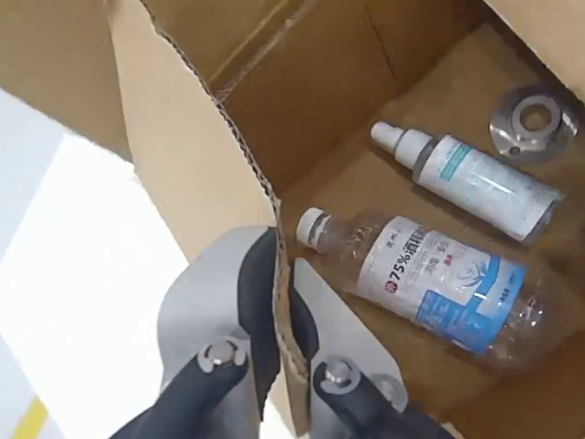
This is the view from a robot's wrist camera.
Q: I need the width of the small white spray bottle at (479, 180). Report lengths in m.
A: About 0.04 metres, judging by the image.
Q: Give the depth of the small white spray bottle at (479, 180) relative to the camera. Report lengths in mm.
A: Around 261 millimetres.
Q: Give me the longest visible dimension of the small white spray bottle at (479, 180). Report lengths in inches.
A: It comes to about 5 inches.
